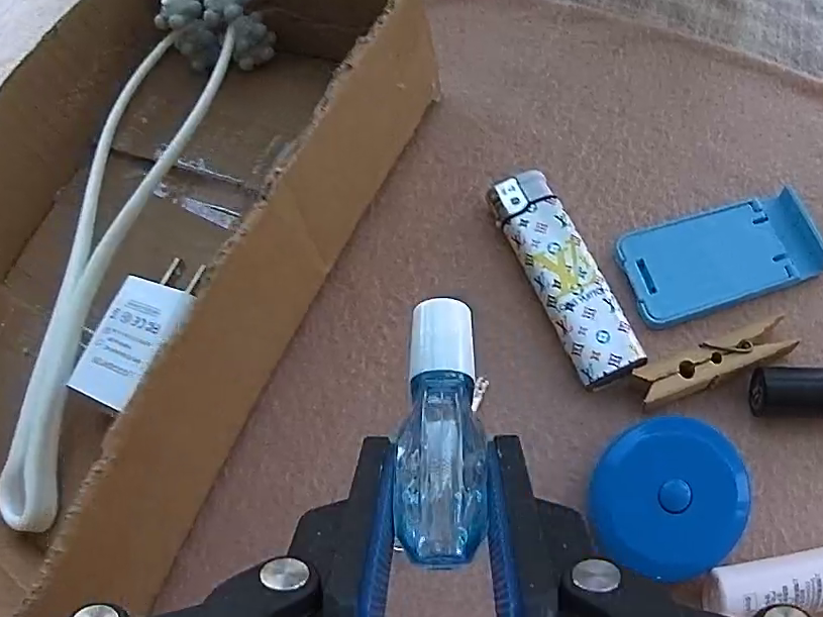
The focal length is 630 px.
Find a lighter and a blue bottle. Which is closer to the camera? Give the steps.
Lighter: at (596, 333), depth ≈ 19.2 cm
Blue bottle: at (438, 456), depth ≈ 11.4 cm
Depths: 11.4 < 19.2
Closer to the camera: blue bottle
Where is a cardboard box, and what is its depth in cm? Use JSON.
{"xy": [146, 479], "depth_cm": 15.0}
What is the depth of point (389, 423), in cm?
19.7
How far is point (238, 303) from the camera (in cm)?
16.8
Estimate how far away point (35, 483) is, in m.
0.177
